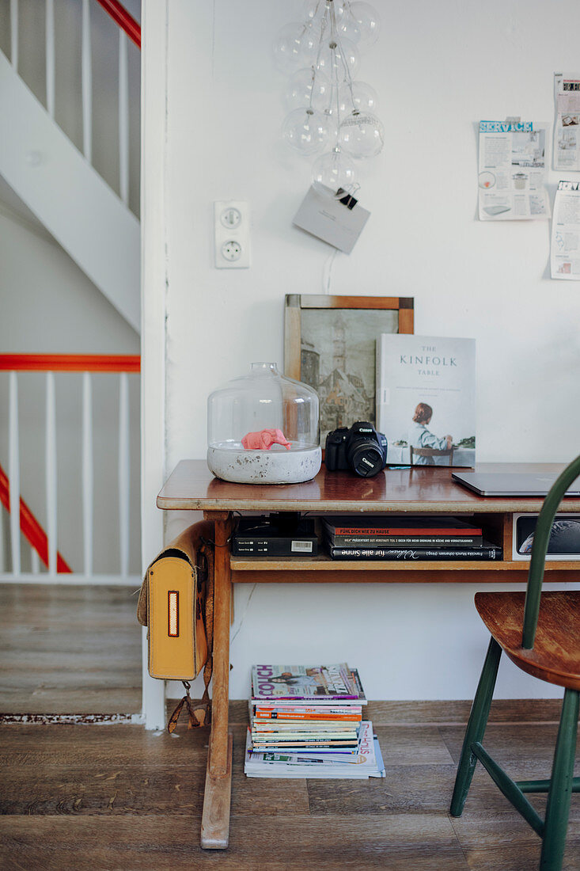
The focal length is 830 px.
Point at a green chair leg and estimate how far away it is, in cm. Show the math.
Location: (476, 726)
Edge pixels: (453, 815), (495, 641)
Apparent size = √((495 − 453)² + (815 − 641)²) = 179 px
Physical size ≈ 33.8 cm
Distance from the camera = focal length × physical size / apparent size = 830 × 33.8 / 179 = 156.7 cm
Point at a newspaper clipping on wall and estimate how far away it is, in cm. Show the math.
Location: (512, 171)
Edge pixels: (511, 121), (513, 219)
Apparent size = √((513 − 511)² + (219 − 121)²) = 98 px
Physical size ≈ 23.0 cm
Distance from the camera = focal length × physical size / apparent size = 830 × 23.0 / 98 = 194.8 cm
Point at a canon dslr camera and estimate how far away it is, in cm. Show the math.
Location: (356, 450)
Edge pixels: (326, 447), (386, 451)
Apparent size = √((386 − 326)² + (451 − 447)²) = 60 px
Physical size ≈ 12.6 cm
Distance from the camera = focal length × physical size / apparent size = 830 × 12.6 / 60 = 174.3 cm
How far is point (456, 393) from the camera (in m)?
1.883
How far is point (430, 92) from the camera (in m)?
1.925
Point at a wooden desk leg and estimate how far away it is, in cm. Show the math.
Location: (219, 699)
Edge pixels: (217, 848), (222, 511)
Apparent size = √((222 − 217)² + (848 − 511)²) = 337 px
Physical size ≈ 67.4 cm
Distance from the camera = focal length × physical size / apparent size = 830 × 67.4 / 337 = 166.0 cm
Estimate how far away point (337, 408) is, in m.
1.936
